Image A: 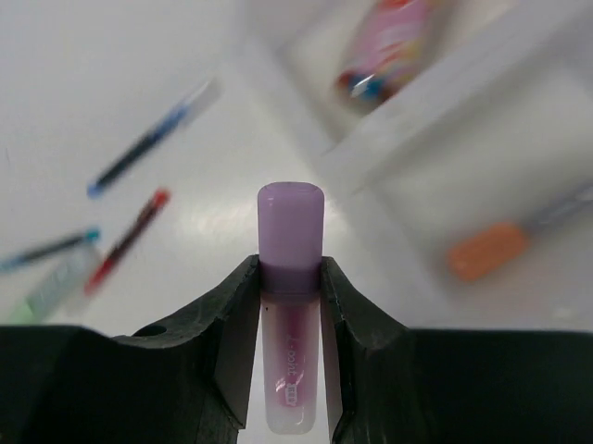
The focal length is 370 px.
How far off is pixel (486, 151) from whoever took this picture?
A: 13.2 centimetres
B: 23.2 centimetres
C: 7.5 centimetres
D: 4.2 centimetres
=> B: 23.2 centimetres
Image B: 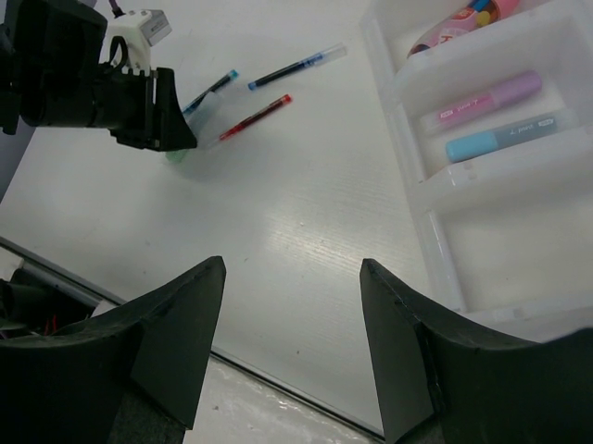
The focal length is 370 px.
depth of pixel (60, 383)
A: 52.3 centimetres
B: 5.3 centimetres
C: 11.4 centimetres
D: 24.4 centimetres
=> B: 5.3 centimetres
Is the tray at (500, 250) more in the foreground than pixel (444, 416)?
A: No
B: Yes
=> A: No
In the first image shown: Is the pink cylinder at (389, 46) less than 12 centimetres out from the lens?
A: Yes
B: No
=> B: No
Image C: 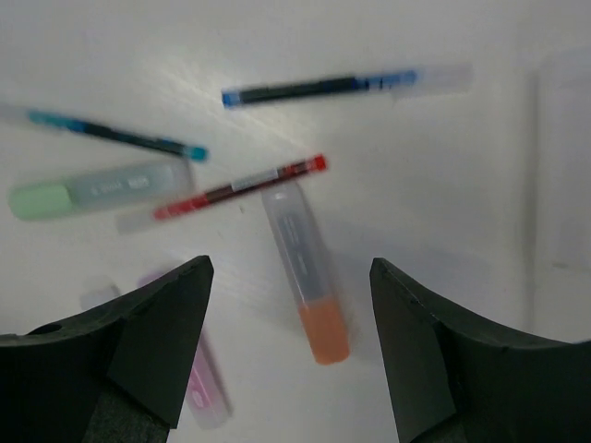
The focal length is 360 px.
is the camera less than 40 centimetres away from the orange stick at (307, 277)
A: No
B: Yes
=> B: Yes
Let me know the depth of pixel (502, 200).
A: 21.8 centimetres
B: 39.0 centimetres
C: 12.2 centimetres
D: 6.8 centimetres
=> A: 21.8 centimetres
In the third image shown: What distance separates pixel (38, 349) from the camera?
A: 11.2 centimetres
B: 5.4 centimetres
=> B: 5.4 centimetres
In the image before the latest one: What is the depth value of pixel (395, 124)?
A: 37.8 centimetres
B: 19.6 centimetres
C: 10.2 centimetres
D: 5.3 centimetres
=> A: 37.8 centimetres
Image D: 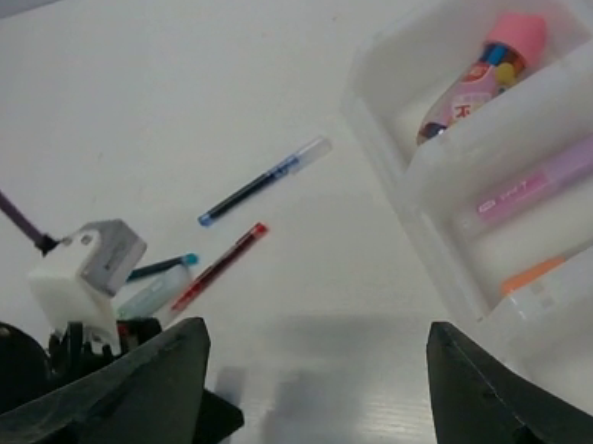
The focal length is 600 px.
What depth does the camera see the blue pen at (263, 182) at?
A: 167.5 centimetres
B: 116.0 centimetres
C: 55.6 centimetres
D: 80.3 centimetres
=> C: 55.6 centimetres
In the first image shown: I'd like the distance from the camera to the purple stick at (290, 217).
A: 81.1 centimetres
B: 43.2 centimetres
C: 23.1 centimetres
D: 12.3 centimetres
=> D: 12.3 centimetres
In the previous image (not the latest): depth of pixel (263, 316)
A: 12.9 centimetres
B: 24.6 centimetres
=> B: 24.6 centimetres
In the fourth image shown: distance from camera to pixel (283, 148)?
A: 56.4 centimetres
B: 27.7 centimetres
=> A: 56.4 centimetres
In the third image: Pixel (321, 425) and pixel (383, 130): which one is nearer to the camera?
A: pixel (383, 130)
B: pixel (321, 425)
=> A: pixel (383, 130)
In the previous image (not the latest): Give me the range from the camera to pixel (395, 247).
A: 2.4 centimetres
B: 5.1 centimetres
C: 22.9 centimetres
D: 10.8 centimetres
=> C: 22.9 centimetres
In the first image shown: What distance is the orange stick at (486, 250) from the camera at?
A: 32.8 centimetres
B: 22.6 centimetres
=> B: 22.6 centimetres
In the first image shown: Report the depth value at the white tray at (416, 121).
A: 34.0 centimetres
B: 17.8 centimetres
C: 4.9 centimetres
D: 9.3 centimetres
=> B: 17.8 centimetres
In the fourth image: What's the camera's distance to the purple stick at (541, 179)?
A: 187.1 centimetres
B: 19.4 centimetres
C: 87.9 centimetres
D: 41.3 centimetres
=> D: 41.3 centimetres
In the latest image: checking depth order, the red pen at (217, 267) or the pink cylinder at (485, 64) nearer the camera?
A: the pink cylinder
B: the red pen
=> A: the pink cylinder
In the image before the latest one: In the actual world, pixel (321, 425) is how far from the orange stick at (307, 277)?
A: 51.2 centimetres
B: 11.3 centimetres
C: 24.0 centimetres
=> B: 11.3 centimetres
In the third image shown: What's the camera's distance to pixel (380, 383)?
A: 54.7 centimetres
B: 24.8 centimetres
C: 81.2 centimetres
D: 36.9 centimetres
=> B: 24.8 centimetres
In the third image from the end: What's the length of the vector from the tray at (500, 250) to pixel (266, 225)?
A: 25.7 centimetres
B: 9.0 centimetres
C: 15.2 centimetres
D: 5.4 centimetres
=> A: 25.7 centimetres
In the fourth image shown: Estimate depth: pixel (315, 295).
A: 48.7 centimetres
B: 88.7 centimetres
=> A: 48.7 centimetres
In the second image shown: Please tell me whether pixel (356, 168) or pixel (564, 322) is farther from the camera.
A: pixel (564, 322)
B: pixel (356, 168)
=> B: pixel (356, 168)
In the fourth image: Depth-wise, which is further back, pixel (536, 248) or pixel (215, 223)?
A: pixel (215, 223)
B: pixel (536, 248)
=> A: pixel (215, 223)
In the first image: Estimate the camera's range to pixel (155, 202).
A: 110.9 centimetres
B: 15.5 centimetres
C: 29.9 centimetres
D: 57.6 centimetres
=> C: 29.9 centimetres
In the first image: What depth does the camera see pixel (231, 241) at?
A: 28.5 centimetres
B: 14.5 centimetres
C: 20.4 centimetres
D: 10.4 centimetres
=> A: 28.5 centimetres
